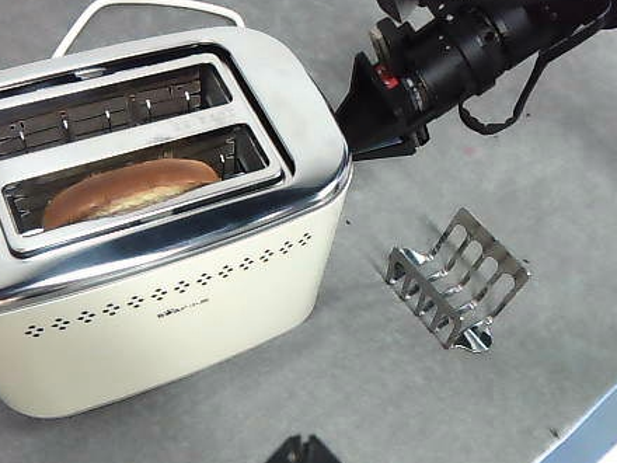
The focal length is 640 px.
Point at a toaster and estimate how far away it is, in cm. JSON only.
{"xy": [77, 316], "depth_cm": 33.2}
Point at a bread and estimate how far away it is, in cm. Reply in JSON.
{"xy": [131, 187], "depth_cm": 32.7}
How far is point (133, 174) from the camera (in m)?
0.33
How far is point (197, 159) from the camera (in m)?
0.37
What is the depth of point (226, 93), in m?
0.38
